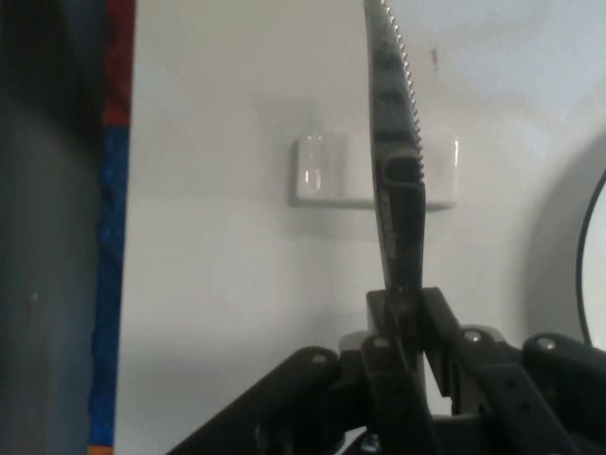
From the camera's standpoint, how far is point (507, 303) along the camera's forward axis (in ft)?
0.86

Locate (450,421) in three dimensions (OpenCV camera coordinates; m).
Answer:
(0.027, 0.036, 0.108)

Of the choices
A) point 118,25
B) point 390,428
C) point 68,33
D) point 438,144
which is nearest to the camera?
point 390,428

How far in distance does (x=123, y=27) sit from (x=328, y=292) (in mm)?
389

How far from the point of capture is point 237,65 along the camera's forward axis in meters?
0.28

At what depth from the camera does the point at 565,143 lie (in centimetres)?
26.2

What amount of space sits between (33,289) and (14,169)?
12.4cm

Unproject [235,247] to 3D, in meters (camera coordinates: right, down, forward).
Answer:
(-0.033, 0.010, 0.276)

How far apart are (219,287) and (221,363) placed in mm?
36

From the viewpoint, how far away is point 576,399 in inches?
5.10

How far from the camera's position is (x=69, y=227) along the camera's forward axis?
0.61m

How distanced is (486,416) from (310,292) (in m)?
0.17

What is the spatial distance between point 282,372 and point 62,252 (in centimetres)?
53.7

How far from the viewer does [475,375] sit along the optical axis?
0.11 metres

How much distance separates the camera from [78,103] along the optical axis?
62.2 cm

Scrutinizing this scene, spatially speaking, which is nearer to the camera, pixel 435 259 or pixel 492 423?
pixel 492 423

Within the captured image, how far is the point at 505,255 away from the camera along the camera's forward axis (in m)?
0.26

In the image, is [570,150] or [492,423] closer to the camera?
[492,423]

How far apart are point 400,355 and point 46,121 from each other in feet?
1.87

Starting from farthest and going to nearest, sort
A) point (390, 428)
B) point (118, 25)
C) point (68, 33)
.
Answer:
point (68, 33)
point (118, 25)
point (390, 428)

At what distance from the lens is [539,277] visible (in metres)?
0.26

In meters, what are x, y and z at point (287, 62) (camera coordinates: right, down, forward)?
(-0.008, -0.080, 0.278)
